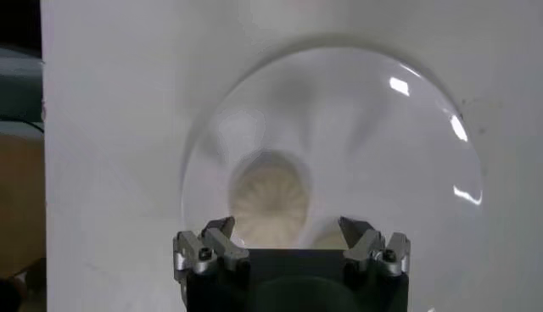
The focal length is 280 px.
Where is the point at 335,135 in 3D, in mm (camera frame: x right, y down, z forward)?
(65, -23, 296)

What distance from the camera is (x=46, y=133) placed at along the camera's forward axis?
0.272 metres

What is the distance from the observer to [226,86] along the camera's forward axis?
11.26 inches

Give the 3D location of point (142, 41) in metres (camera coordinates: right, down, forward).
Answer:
(-0.133, -0.116, 0.276)

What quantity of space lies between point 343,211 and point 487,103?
0.205 metres

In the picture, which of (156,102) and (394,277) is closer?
(394,277)

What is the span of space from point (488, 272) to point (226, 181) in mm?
323

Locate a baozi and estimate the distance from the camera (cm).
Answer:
[270,202], 26.5 cm

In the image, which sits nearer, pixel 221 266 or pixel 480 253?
pixel 221 266

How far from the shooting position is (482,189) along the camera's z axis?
0.308m

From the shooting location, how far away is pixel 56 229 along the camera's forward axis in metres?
0.278

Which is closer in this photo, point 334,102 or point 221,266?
point 221,266

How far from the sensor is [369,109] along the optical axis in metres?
0.295

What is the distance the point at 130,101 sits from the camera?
27.8 cm

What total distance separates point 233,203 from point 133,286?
0.457ft

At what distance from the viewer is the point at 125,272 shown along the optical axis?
0.940 ft

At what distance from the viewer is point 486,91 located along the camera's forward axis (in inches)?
12.25

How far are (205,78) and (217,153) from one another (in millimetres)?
78
